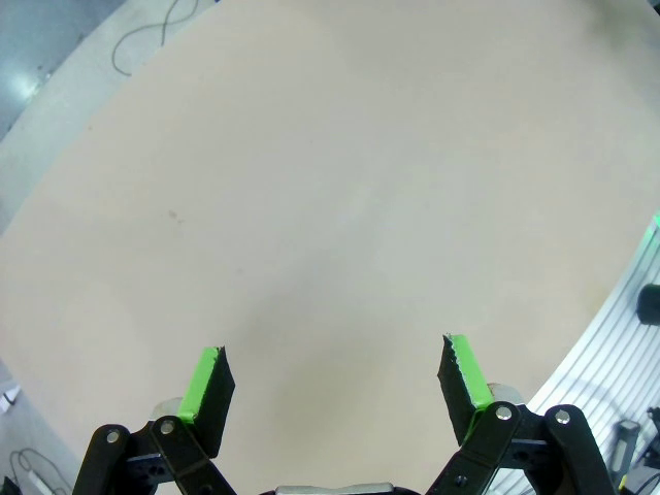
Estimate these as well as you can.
Of the spot at pixel (472, 196) and the spot at pixel (611, 423), the one with the larger depth is the spot at pixel (611, 423).
Taking depth into account, the spot at pixel (363, 142) and the spot at pixel (232, 261) are 18.1 cm apart.
The actual distance between the spot at pixel (79, 449) and the spot at pixel (390, 298) is close to 42.1 cm.
The spot at pixel (232, 261) appears at a camera distance of 36.6 cm.
The camera depth at the spot at pixel (79, 449) is 34.4 cm.
The spot at pixel (363, 142) has a depth from the camera of 37.9 cm.
The spot at pixel (281, 212) appears at a camera distance of 37.1 cm.
